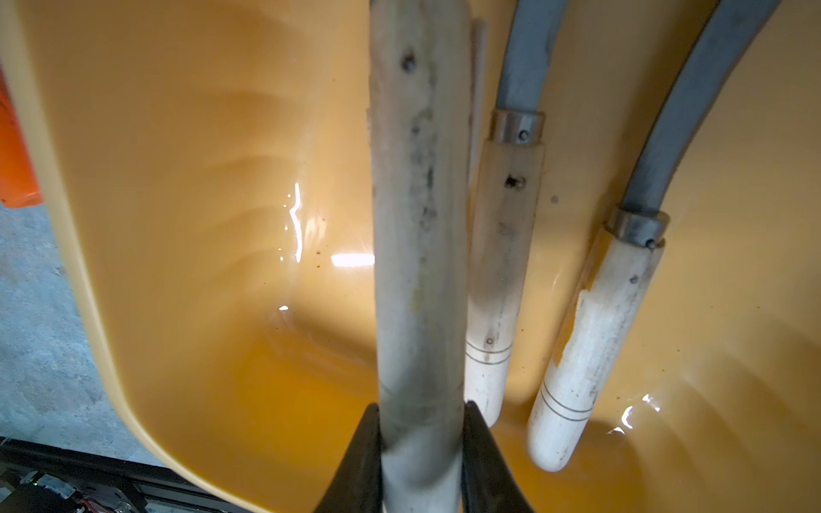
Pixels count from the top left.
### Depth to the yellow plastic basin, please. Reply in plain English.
The yellow plastic basin sits 3.5 in from the camera.

